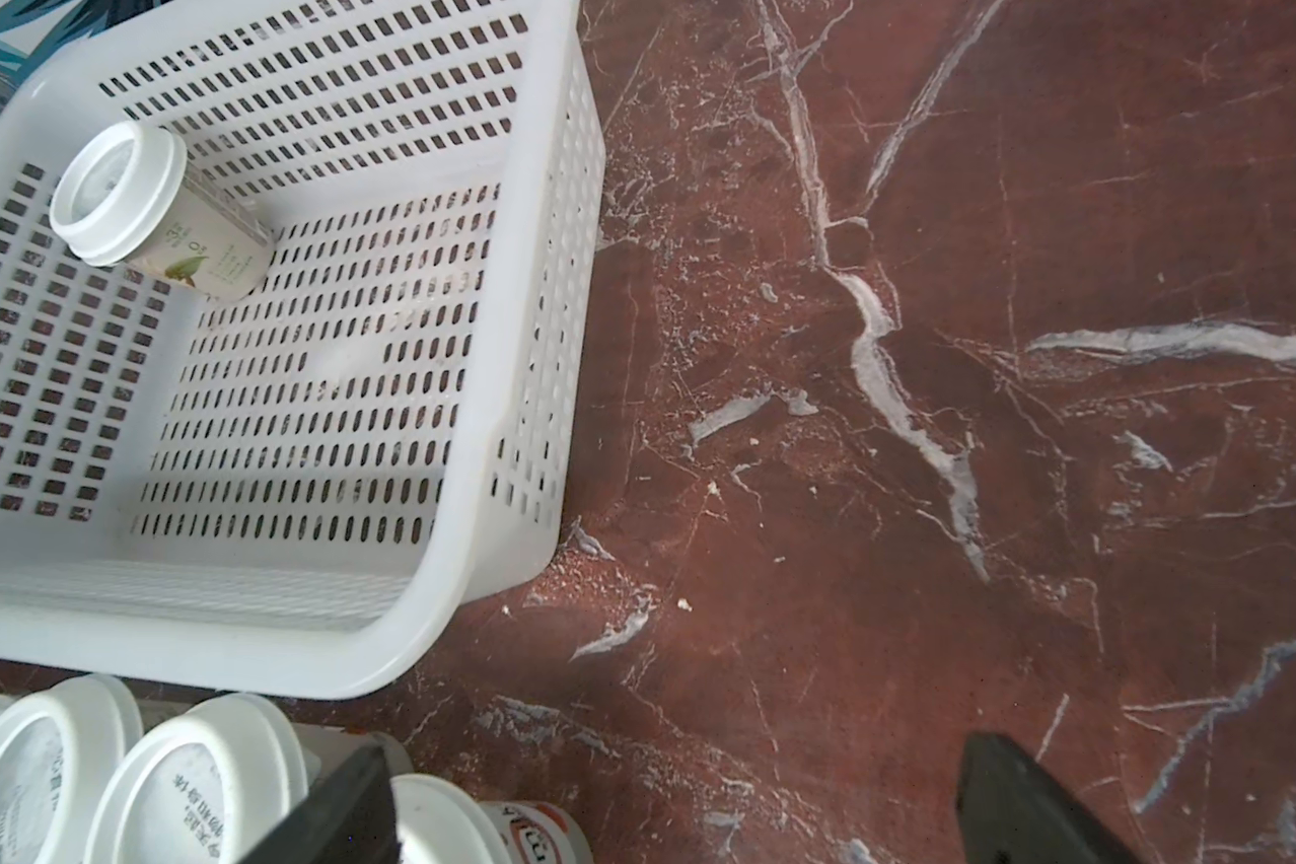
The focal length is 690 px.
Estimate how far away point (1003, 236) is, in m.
0.247
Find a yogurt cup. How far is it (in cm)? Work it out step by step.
Pixel: (137, 214)
Opposite edges: (148, 274), (185, 146)
Apparent span = sqrt((185 - 148)^2 + (274 - 146)^2) = 133 px
Actual span: about 6.5 cm
Depth = focal length * actual span / apparent span = 690 * 6.5 / 133 = 33.7 cm
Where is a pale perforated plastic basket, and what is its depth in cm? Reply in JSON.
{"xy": [131, 480], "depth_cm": 37.4}
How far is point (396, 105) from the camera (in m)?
0.335
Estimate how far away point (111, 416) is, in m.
0.378
